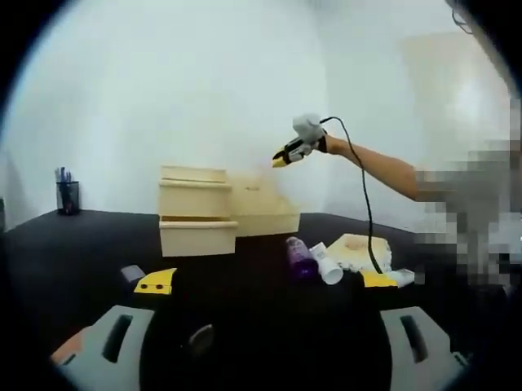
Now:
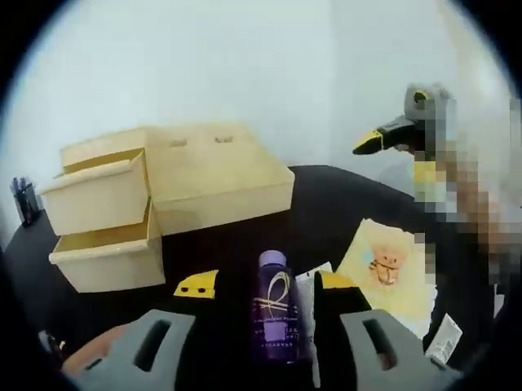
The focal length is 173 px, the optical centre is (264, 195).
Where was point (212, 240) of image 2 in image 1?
[255, 240]
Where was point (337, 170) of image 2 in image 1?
[330, 215]
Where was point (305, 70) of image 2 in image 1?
hidden
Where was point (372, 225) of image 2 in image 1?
[349, 235]
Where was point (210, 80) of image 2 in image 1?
[242, 144]
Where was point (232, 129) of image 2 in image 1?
[257, 182]
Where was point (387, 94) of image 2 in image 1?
hidden
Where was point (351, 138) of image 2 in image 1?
[340, 189]
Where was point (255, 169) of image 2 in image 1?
[275, 207]
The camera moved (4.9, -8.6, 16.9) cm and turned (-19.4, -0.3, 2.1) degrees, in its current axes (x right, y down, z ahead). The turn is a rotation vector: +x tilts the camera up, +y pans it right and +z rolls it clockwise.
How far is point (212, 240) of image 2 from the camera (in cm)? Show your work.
Same point in image 1: (255, 240)
Lens distortion: small
Without the rotation = (255, 240) rotated by (19.4, 0.3, -2.1) degrees = (257, 181)
Parallax in y = 181 - 240 = -59 px
Pixels from centre = 181 - 195 = -14 px
Depth = (focal length · move down - pixels from centre · move ahead) / parallax = (173 · (-8.6) - (-14) · 16.9) / (-59) = (-1487.8 - (-236.6)) / (-59) = -1251.2 / (-59) = 21.2 cm
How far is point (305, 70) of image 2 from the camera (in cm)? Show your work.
Same point in image 1: hidden, so can't triangulate
Estimated depth ≈ 45.2 cm
